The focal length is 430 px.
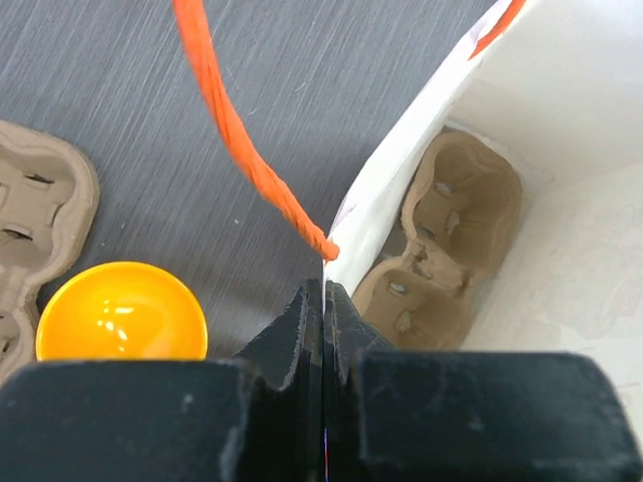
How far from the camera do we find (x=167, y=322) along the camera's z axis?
331mm

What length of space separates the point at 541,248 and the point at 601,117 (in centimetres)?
9.7

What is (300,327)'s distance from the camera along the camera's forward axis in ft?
0.322

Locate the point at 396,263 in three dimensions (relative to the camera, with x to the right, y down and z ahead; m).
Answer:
(0.056, 0.017, 0.320)

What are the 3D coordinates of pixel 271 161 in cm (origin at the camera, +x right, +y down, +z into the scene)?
(-4.3, -6.9, 37.2)

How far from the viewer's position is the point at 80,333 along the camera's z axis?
311mm

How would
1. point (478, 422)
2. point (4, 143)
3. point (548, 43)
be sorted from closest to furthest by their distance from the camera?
1. point (478, 422)
2. point (548, 43)
3. point (4, 143)

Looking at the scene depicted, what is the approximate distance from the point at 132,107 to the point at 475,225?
0.969 feet

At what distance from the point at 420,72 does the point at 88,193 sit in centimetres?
30.1

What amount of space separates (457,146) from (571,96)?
0.094 metres

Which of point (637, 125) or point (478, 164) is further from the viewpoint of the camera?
point (478, 164)

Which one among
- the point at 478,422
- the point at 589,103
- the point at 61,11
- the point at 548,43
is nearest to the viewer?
the point at 478,422

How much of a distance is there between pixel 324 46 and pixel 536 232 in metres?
0.240

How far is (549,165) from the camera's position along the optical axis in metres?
0.291

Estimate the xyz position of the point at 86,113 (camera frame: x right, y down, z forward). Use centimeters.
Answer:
(-18.9, -10.3, 34.2)

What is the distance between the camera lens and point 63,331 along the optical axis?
30.1 centimetres

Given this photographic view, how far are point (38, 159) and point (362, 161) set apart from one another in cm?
25.2

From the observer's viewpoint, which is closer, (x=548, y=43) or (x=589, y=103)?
(x=548, y=43)

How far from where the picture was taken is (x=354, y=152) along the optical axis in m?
0.386

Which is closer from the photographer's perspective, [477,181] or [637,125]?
[637,125]

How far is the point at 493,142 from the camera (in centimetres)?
31.0

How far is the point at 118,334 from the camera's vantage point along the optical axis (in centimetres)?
32.6

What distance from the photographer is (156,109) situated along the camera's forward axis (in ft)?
1.157
